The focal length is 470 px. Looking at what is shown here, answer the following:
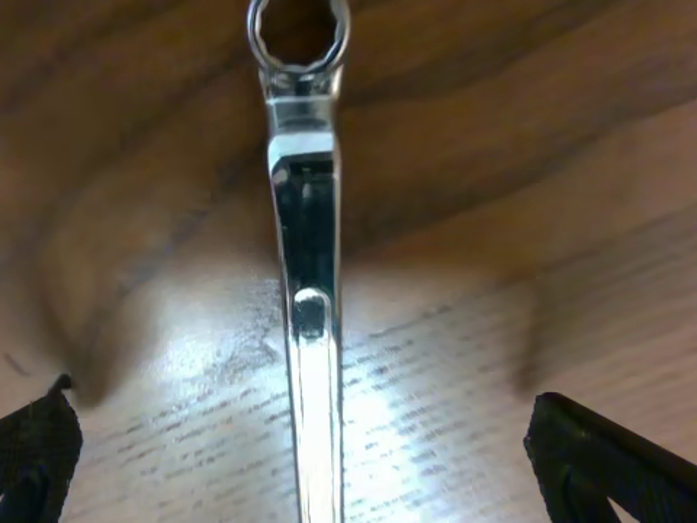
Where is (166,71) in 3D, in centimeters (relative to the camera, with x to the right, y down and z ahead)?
(-3.0, -3.1, 7.4)

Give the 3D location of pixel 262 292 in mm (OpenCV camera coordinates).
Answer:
(-17, 6, 90)

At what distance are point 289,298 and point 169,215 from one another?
0.088 feet

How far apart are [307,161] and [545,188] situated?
43 mm

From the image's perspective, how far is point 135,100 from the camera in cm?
7.5

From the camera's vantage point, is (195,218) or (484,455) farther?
(484,455)

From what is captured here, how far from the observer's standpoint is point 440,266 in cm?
9.2

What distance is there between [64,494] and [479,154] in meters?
0.102

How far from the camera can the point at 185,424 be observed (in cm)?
10.0

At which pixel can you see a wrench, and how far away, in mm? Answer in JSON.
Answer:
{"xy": [304, 292], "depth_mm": 87}

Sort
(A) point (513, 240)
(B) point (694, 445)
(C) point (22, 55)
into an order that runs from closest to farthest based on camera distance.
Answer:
(C) point (22, 55)
(A) point (513, 240)
(B) point (694, 445)

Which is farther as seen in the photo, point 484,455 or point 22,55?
point 484,455

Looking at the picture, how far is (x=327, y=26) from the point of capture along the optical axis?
7.5 cm

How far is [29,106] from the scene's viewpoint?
2.89 inches

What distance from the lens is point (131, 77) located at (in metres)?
0.074

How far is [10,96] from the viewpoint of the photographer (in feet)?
0.238

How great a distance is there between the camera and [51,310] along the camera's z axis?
0.087 metres

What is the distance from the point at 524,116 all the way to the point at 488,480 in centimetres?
8.1
